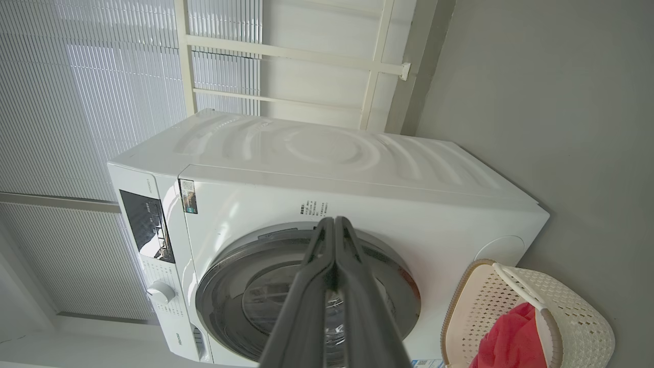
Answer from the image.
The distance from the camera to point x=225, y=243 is 18.7 inches.
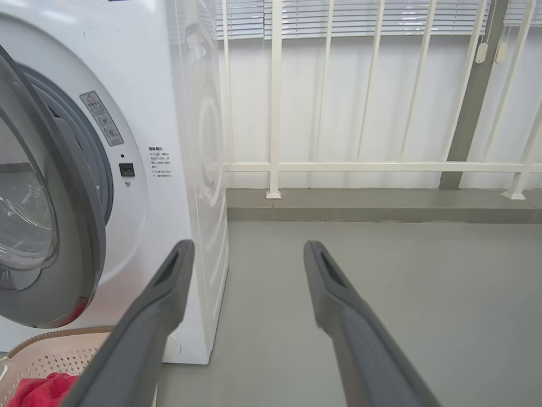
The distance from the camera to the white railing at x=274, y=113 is 50.7 inches.
